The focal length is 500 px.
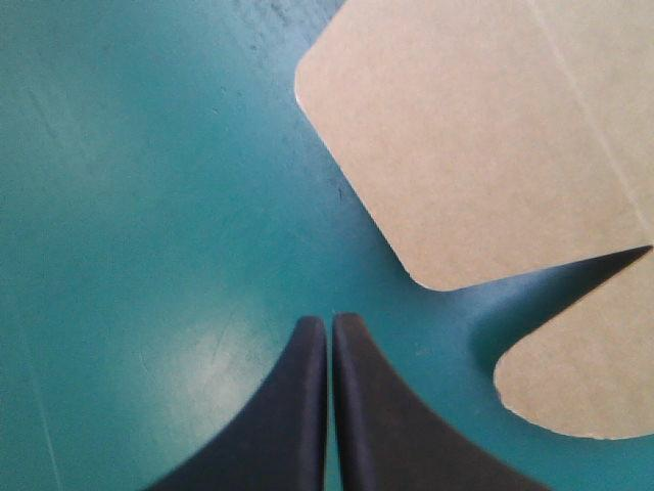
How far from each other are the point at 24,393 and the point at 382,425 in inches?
12.14

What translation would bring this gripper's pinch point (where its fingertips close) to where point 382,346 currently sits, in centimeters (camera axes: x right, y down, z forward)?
(3.1, 3.8, 15.7)

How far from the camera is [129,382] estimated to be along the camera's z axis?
11.70 inches

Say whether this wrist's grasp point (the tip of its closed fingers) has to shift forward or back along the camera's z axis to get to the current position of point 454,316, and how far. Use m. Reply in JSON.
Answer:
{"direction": "forward", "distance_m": 0.152}

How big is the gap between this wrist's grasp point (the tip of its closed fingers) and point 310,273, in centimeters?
16.5

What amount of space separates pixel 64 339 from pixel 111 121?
0.133 m

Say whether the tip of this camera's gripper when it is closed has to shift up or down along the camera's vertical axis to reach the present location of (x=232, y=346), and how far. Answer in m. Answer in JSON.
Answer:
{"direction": "down", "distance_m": 0.040}

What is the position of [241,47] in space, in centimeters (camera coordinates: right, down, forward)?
(-4.7, -10.1, 29.5)

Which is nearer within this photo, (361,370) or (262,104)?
(361,370)

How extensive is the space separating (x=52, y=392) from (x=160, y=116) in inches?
6.94

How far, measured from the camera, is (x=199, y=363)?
29.2 cm

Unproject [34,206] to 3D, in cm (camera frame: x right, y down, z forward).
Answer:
(-17.5, -0.9, 30.9)

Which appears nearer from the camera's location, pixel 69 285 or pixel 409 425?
pixel 409 425

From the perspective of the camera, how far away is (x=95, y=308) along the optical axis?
0.990 ft

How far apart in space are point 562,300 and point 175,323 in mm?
213

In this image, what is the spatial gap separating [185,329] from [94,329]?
2.20 inches

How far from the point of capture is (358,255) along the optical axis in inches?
11.06

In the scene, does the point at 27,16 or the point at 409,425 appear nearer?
the point at 409,425

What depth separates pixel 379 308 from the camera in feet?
0.913

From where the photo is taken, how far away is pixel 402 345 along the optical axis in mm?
276

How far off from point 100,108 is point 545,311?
278mm

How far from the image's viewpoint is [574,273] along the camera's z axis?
26.4 centimetres

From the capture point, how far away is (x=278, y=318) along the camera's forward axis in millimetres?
286

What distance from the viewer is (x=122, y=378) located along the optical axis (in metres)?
0.298

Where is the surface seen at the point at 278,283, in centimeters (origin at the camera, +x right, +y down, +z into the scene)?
(-2.5, 3.6, 28.7)
